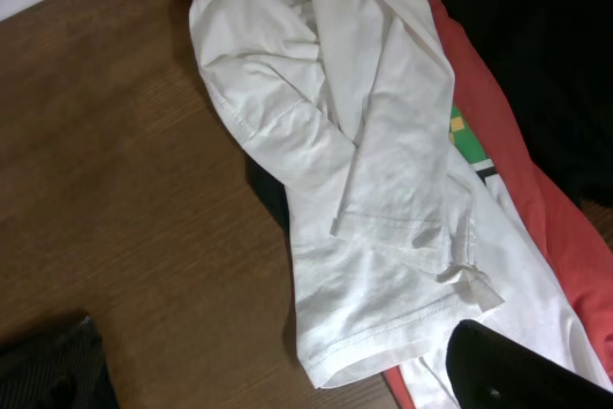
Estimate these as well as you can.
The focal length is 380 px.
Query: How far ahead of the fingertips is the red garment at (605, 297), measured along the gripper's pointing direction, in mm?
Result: 141 millimeters
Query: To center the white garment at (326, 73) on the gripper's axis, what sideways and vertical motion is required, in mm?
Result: 37 millimeters right, then 43 millimeters up
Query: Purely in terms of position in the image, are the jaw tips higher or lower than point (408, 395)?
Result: Higher
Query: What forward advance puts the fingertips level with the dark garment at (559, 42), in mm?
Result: 260 millimeters
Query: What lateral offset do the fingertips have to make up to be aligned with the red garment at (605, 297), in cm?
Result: 23.6 centimeters right
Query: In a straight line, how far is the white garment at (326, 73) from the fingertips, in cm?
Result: 22.0 centimeters
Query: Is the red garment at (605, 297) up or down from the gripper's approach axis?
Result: Down
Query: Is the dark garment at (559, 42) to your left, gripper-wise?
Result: No
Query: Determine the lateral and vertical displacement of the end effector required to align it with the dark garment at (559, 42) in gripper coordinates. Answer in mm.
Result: 233 millimeters right, then 63 millimeters up
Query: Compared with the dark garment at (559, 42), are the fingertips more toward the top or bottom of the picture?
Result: Bottom
